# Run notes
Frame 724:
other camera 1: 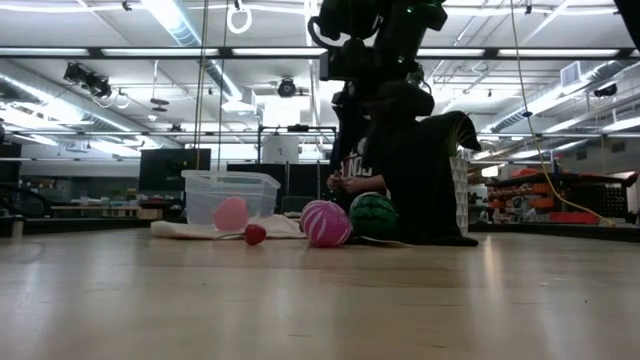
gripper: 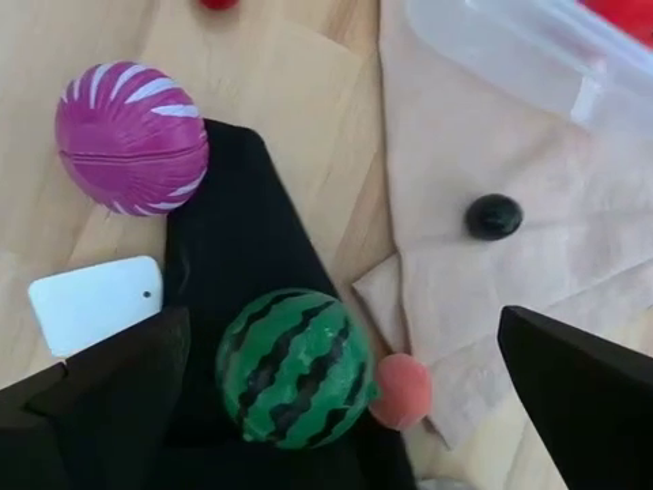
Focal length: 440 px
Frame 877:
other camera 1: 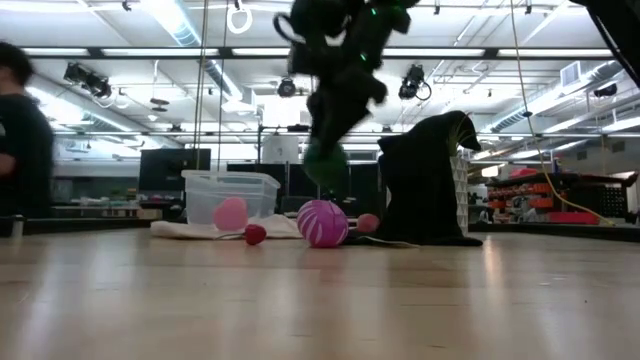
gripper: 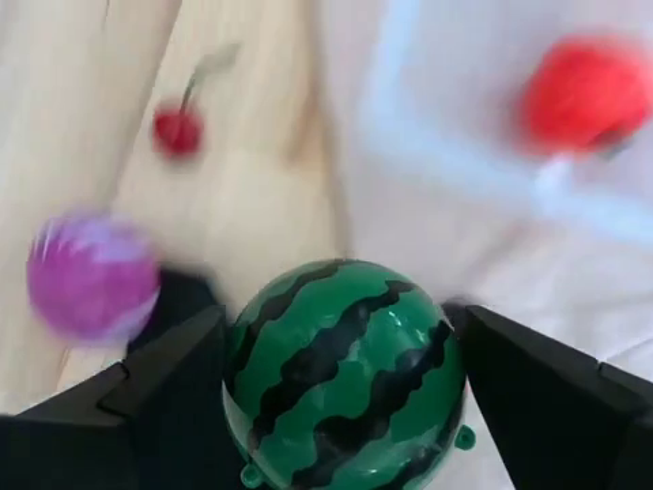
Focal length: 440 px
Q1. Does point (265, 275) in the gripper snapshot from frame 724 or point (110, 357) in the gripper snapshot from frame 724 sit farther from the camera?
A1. Point (265, 275) in the gripper snapshot from frame 724

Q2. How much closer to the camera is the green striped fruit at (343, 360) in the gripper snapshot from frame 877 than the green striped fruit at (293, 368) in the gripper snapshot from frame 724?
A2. 2.5 inches

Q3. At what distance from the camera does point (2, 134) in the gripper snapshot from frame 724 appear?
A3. 6.7 inches

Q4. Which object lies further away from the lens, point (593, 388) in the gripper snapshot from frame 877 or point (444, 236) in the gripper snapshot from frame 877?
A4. Point (444, 236) in the gripper snapshot from frame 877

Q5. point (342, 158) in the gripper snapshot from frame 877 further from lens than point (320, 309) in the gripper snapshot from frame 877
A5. Yes

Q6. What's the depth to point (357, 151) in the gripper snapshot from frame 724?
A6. 8.5 inches

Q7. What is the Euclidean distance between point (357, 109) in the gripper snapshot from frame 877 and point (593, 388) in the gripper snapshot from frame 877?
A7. 7.6 inches

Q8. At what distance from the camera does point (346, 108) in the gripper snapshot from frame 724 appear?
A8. 8.4 inches

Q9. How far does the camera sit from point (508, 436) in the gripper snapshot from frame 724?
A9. 10.6 inches

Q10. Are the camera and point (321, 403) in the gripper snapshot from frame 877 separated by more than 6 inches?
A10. No

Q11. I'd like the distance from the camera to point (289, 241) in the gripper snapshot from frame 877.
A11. 8.8 inches

